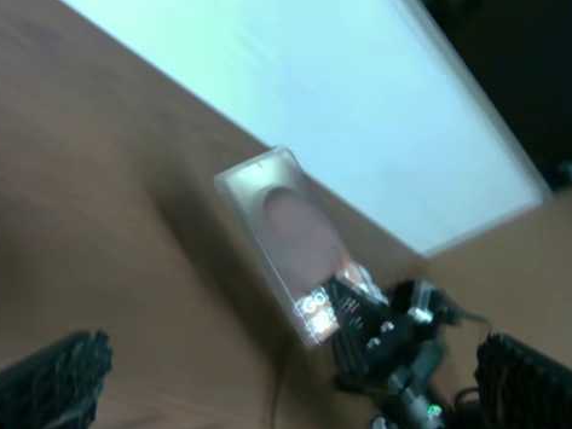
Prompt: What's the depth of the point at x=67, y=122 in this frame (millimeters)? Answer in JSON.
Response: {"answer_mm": 484}

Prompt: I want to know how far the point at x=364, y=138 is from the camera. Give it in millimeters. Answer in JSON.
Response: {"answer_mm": 811}

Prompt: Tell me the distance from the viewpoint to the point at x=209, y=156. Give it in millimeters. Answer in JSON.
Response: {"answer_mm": 652}

